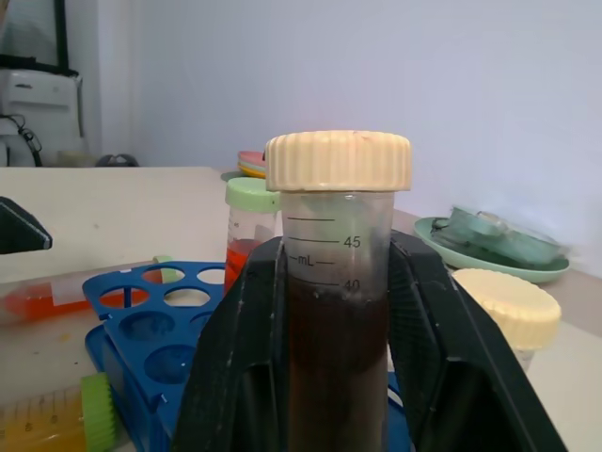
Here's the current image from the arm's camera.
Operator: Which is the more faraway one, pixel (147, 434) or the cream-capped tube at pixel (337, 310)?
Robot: pixel (147, 434)
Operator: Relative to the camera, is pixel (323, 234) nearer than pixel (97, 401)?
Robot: yes
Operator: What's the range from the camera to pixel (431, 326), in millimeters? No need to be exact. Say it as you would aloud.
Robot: sixty-two millimetres
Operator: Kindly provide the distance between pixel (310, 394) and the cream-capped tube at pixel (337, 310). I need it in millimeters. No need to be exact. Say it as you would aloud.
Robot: twenty-one millimetres
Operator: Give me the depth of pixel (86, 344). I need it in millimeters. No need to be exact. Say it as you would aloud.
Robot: two hundred twenty-eight millimetres
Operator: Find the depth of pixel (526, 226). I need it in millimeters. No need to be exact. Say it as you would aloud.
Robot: five hundred thirty-six millimetres
